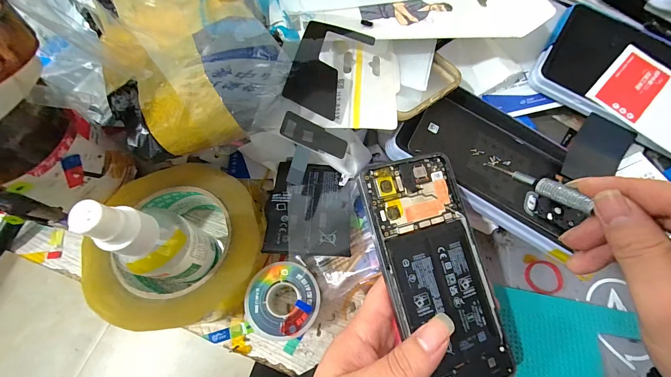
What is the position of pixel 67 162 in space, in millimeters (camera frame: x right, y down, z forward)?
(-173, -16, 188)

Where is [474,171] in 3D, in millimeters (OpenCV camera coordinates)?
(116, -14, 244)

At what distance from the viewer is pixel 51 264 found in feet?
0.807

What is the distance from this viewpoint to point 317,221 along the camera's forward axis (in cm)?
23.1

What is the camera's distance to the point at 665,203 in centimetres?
14.3

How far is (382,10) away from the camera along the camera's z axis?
0.812 ft

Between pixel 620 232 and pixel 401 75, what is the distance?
6.87 inches

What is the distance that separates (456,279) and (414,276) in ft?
0.108

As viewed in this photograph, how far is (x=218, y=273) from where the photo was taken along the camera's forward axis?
0.206m

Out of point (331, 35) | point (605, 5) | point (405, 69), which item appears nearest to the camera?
point (331, 35)

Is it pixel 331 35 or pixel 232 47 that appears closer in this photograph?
pixel 232 47

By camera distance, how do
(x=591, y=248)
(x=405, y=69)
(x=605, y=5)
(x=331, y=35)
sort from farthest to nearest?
(x=605, y=5) → (x=405, y=69) → (x=331, y=35) → (x=591, y=248)

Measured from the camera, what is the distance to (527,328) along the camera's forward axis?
0.234 metres

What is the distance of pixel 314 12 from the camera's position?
24.0 centimetres

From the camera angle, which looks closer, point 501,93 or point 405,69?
point 405,69

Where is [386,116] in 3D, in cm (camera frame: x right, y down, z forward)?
(3.8, -5.3, 21.8)

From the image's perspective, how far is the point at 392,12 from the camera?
24.6 centimetres

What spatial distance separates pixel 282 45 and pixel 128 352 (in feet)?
3.510

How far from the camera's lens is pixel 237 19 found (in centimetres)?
20.6

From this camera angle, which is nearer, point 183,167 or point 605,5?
point 183,167

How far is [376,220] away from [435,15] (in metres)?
0.185

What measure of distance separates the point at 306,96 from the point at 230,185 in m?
0.091

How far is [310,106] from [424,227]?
0.116m
